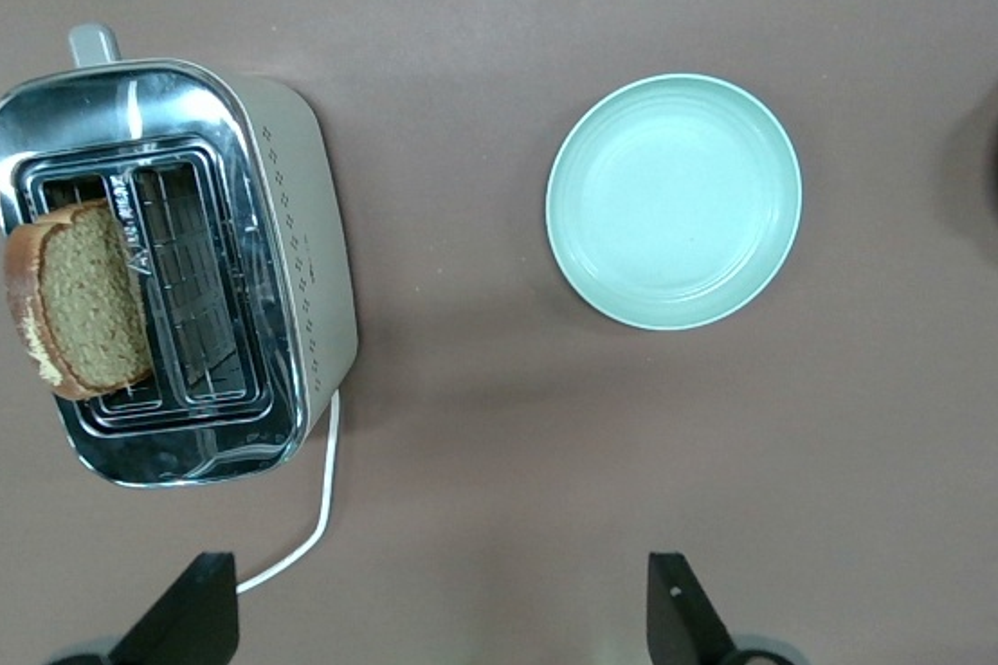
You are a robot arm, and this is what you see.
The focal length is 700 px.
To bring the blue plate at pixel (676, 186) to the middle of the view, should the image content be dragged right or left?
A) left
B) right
A
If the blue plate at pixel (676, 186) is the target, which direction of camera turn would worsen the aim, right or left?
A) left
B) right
A
